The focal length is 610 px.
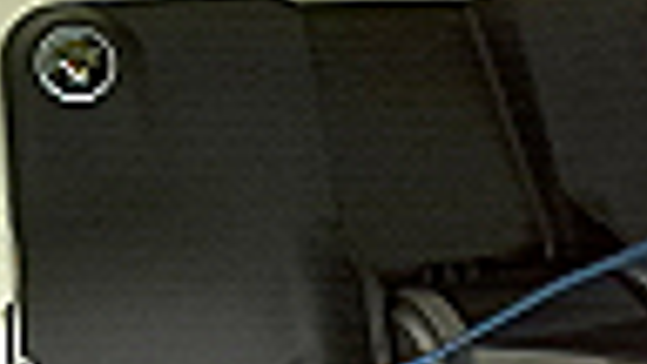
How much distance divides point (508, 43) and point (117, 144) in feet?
1.121

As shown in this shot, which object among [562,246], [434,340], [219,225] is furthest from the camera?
[562,246]

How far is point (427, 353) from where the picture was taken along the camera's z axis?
35.4cm

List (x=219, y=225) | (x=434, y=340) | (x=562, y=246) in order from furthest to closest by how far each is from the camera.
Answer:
(x=562, y=246)
(x=219, y=225)
(x=434, y=340)

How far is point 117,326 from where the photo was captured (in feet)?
1.295

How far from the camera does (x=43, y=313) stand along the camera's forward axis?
0.386 m

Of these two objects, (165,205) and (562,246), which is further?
(562,246)

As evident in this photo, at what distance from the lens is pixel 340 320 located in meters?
0.409

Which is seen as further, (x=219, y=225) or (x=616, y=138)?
(x=616, y=138)

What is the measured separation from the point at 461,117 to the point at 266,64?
182mm

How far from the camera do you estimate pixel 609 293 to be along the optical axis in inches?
16.04

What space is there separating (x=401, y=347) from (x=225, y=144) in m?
0.184

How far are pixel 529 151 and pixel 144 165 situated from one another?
31.7 cm

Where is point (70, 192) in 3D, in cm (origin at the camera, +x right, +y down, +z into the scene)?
(-17.4, 0.7, 40.6)

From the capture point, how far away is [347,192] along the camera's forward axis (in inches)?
19.06

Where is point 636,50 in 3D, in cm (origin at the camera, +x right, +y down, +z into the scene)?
(27.1, -11.5, 57.3)

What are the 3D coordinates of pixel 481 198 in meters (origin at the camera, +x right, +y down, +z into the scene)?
(0.128, 0.014, 0.520)

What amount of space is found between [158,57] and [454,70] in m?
0.262

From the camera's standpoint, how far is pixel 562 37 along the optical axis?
0.553m

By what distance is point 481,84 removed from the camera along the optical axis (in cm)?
56.1

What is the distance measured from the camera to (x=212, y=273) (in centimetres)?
41.5

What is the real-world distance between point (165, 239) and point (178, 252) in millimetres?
13
